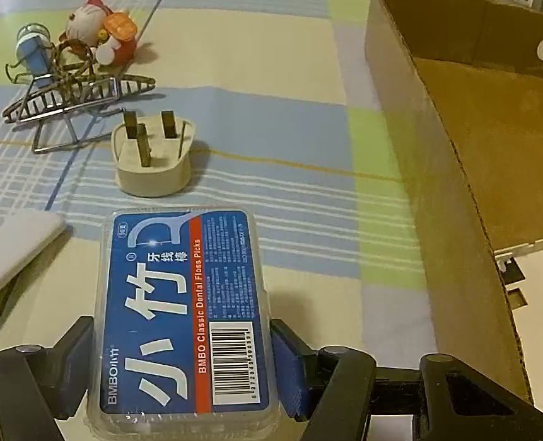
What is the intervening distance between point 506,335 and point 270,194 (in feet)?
0.51

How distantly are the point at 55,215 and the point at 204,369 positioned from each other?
6.20 inches

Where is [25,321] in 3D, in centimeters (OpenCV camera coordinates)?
(-11.4, 4.9, 19.7)

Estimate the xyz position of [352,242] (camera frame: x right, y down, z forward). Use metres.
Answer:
(0.042, 0.011, 0.243)

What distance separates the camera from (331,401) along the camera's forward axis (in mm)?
79

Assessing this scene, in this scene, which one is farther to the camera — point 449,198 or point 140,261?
point 449,198

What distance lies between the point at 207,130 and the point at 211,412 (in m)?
0.22

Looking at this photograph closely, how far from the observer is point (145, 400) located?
0.358 ft

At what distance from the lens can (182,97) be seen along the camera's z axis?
322mm

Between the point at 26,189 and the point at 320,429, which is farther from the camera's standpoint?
the point at 26,189

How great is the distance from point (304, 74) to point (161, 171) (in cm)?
16.0

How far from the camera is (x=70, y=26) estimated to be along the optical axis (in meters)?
0.33

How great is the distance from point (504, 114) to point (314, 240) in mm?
206

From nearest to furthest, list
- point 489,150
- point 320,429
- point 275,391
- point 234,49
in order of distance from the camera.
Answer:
point 320,429 < point 275,391 < point 489,150 < point 234,49

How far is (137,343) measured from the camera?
119 mm

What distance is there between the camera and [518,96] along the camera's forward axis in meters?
0.35

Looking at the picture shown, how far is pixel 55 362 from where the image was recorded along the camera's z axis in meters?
0.10

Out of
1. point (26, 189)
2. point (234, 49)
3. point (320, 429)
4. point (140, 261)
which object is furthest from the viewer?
point (234, 49)

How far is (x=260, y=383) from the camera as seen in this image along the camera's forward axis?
11.7 centimetres

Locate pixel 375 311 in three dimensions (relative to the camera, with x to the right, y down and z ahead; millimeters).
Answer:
(50, 42, 217)

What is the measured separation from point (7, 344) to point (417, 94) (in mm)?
236

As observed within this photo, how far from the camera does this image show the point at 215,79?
339mm
